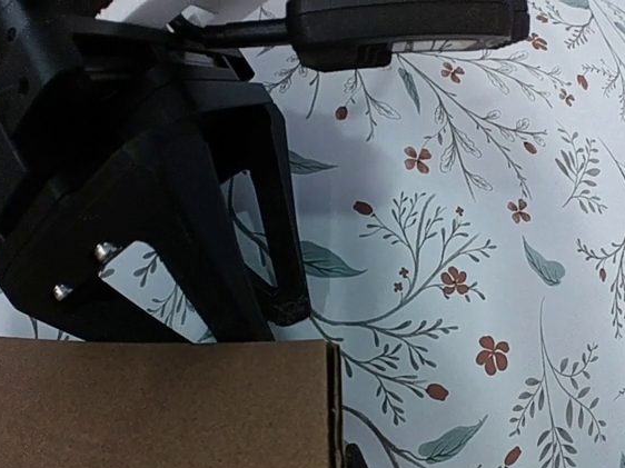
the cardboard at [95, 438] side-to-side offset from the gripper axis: 0.042 m left.
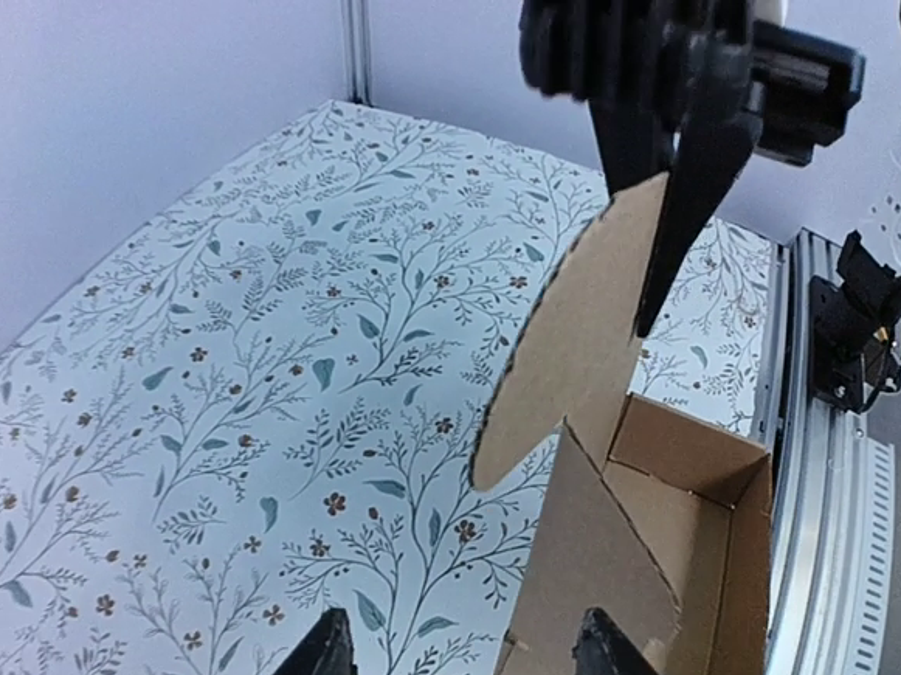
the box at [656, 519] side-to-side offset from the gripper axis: 0.114 m right.
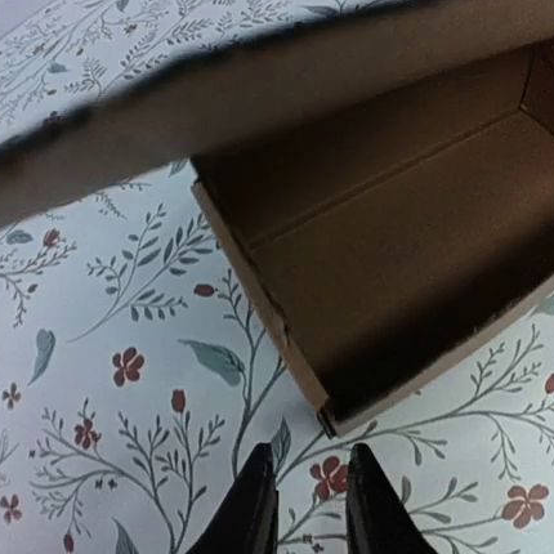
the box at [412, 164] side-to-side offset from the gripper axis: 0.047 m right.
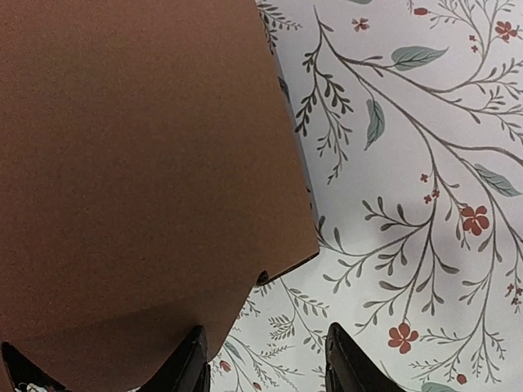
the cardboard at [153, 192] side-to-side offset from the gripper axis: 0.034 m left.
